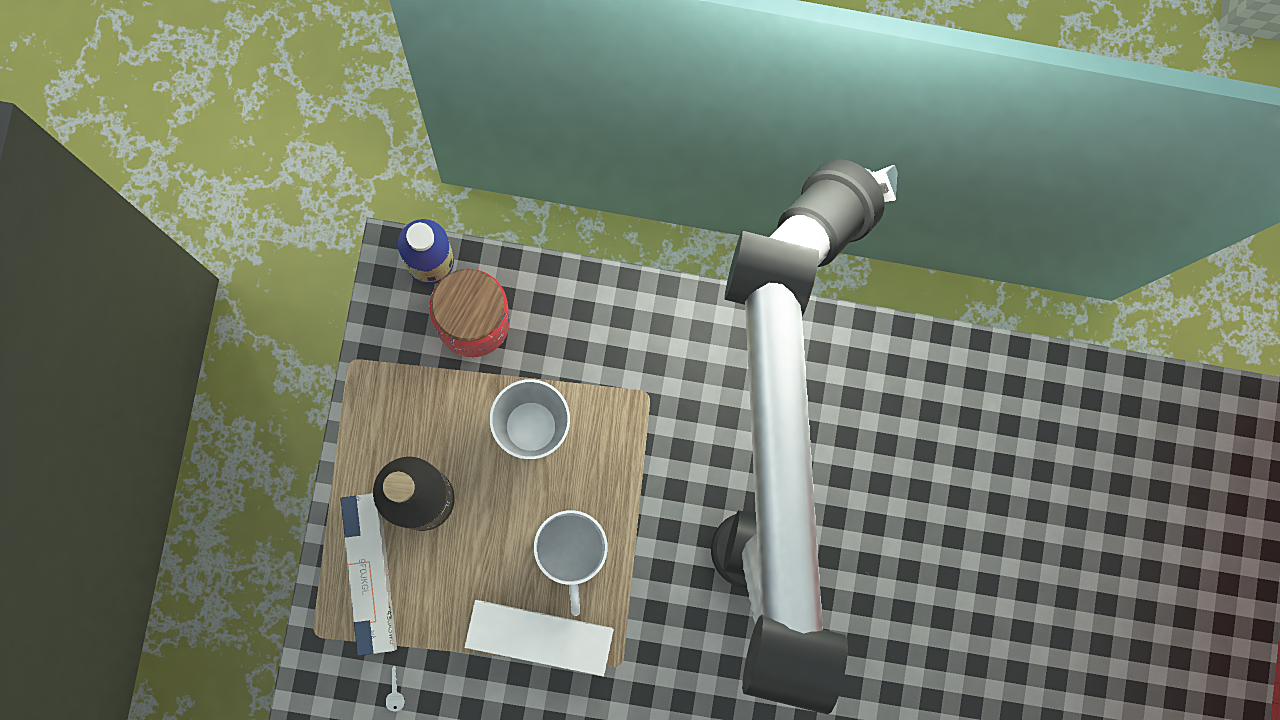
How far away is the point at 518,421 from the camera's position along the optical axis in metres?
1.849

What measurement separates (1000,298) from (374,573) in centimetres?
139.8

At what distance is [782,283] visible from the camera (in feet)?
4.750

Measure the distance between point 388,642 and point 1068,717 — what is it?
2.674ft

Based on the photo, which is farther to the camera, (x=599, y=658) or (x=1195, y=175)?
(x=1195, y=175)

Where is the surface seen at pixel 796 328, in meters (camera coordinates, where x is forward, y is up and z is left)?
(1.438, 0.029, -0.147)

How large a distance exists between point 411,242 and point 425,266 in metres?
0.047

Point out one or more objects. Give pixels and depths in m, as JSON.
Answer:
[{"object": "bottle", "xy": [426, 251], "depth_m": 1.747}, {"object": "block", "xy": [539, 638], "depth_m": 1.788}]

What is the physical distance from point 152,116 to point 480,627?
1.350 meters

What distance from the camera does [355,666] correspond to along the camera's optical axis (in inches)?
71.06

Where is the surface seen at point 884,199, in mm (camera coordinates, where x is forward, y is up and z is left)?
(1571, 164, -250)

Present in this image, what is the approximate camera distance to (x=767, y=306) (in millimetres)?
1440

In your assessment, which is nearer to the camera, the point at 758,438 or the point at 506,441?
the point at 758,438

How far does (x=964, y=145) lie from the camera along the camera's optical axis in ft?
6.602

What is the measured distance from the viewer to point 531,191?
2662mm

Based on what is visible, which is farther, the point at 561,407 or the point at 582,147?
the point at 582,147

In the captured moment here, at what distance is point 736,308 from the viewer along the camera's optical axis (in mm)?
1887

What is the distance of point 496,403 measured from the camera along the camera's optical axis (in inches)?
69.08
